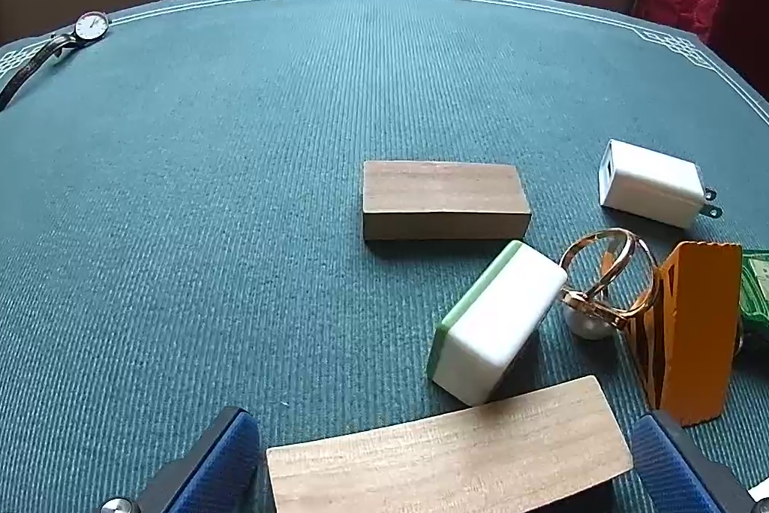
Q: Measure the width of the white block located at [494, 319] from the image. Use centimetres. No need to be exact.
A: about 2 centimetres
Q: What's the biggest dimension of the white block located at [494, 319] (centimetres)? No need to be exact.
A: about 4 centimetres
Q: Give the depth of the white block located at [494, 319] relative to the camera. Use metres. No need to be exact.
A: about 0.11 metres
